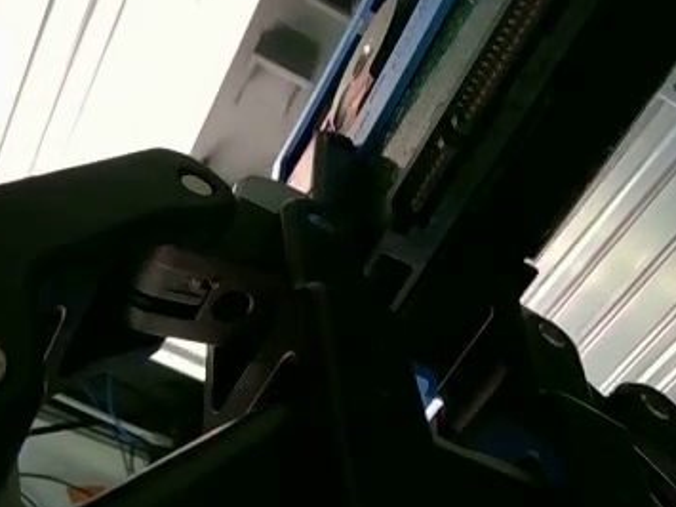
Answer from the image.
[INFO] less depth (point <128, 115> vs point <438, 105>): point <438, 105>
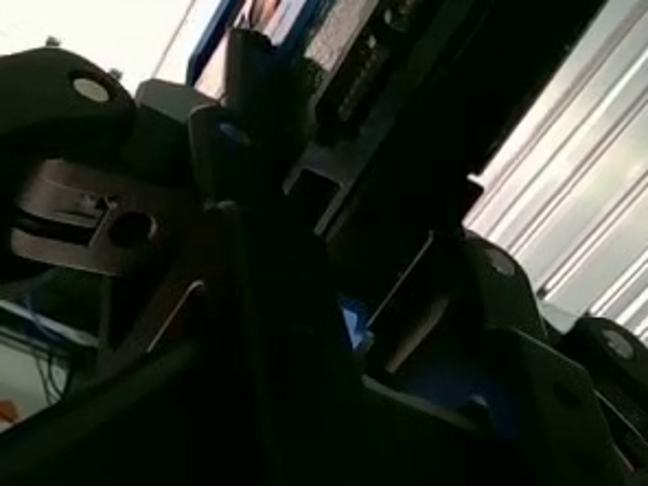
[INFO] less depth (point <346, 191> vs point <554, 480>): point <554, 480>
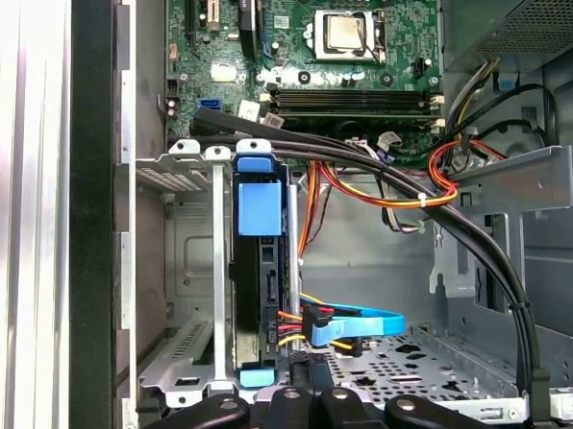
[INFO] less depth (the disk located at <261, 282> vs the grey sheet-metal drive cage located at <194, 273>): disk
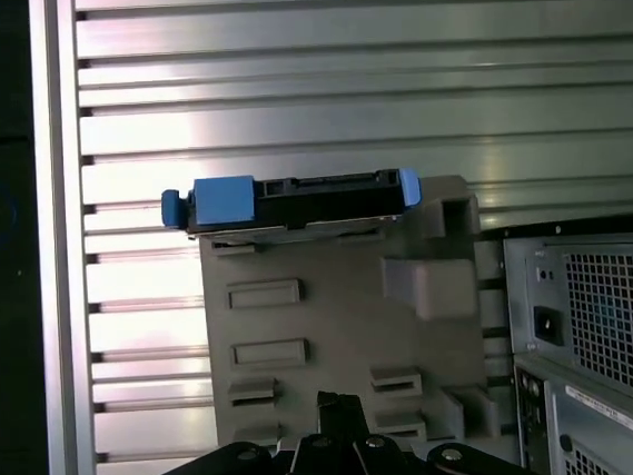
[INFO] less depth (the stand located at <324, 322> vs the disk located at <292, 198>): disk
